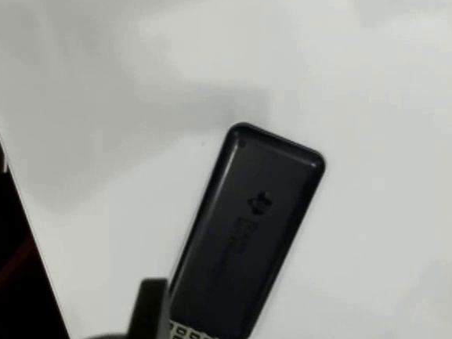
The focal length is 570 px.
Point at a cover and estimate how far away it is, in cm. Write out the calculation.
Position in the image: (252, 237)
Edges: (196, 216), (286, 253)
Span in pixels = √((286 - 196)² + (253 - 216)²) = 97 px
Actual span ≈ 8.3 cm
Depth = focal length × actual span / span in pixels = 570 × 8.3 / 97 = 48.8 cm
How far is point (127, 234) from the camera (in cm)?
51.8
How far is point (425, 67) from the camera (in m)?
0.431
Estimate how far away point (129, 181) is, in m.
0.497
